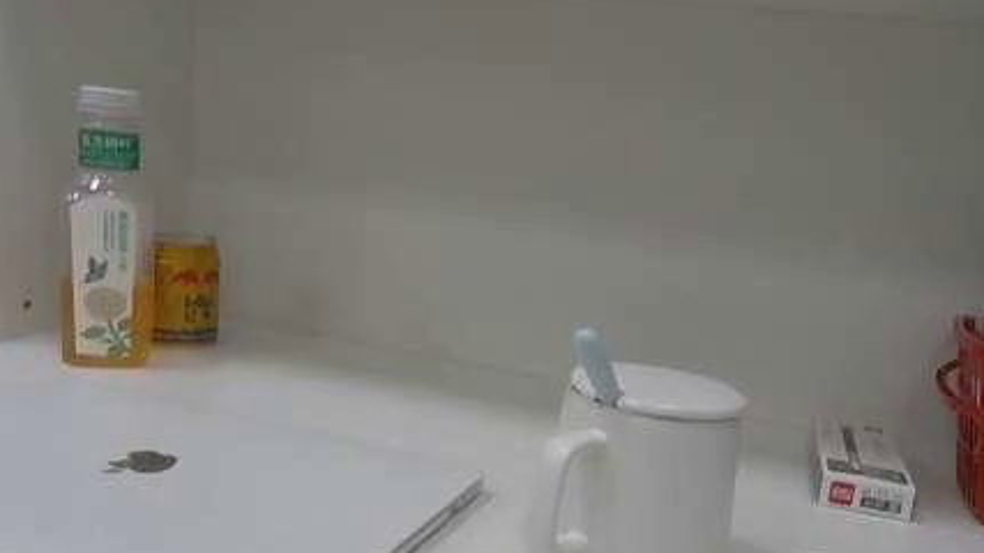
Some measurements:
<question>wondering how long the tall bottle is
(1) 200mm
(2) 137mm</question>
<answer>1</answer>
